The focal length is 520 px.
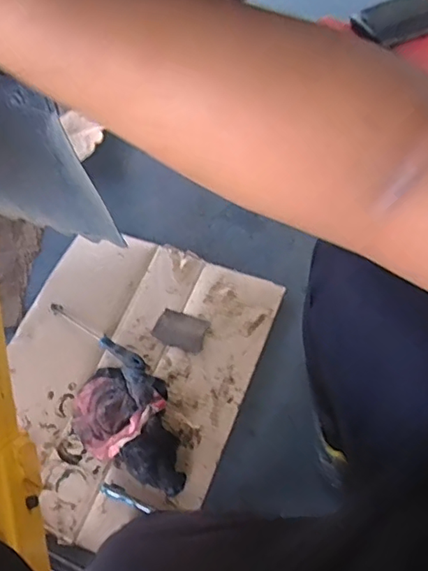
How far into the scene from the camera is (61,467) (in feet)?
2.78

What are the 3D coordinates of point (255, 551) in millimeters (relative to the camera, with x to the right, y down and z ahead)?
(43, 277, 520)

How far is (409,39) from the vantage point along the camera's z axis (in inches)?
51.64

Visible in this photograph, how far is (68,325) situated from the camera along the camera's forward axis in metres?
0.96

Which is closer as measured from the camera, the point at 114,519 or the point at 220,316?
the point at 114,519

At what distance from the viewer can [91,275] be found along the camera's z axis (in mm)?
1008

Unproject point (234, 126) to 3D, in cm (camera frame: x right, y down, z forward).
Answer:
(0.8, -7.0, 23.9)

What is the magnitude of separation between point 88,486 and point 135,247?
1.518 feet

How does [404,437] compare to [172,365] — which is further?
[172,365]

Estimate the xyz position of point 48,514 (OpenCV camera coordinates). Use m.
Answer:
(-0.272, 0.376, 0.805)

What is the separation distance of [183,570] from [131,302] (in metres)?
0.56

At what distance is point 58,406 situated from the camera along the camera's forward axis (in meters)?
0.89

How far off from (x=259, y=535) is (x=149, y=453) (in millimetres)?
325

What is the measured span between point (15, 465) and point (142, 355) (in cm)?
49.7

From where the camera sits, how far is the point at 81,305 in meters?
0.99

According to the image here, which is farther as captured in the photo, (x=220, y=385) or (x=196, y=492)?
(x=220, y=385)

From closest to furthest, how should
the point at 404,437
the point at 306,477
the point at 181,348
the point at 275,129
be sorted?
the point at 275,129 < the point at 404,437 < the point at 306,477 < the point at 181,348

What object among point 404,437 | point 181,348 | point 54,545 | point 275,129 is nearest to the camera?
point 275,129

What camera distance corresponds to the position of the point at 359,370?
529 millimetres

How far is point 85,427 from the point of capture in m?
0.87

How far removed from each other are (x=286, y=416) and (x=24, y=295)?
55.8cm

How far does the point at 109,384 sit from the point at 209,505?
271mm

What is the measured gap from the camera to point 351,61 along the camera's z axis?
0.794 feet
